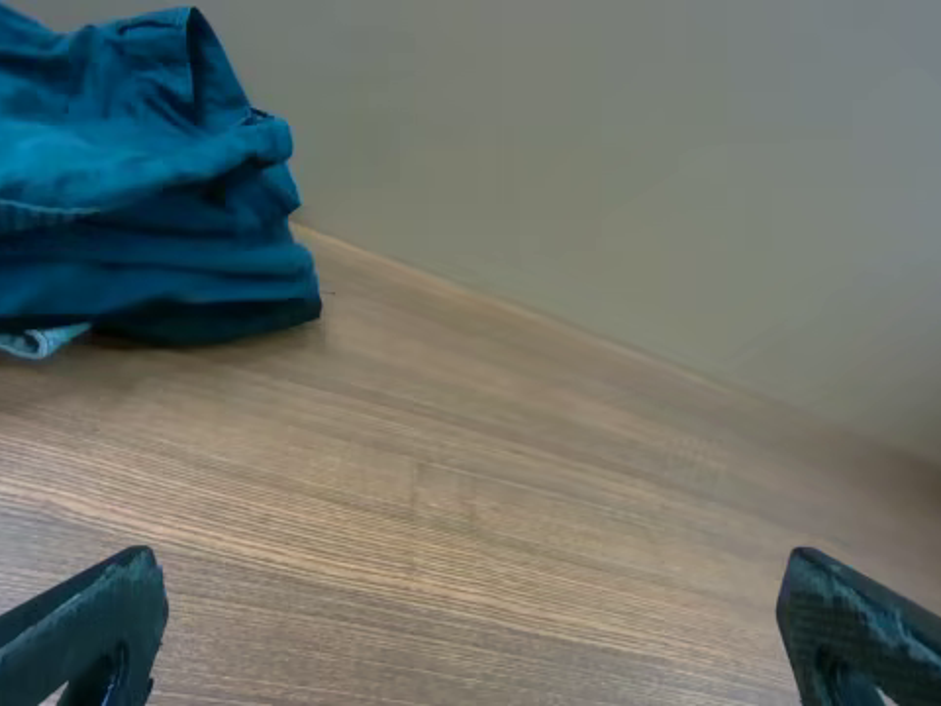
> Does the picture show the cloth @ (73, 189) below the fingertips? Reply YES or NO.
NO
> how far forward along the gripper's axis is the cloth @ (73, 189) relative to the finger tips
216 millimetres
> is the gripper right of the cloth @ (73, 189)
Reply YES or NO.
YES
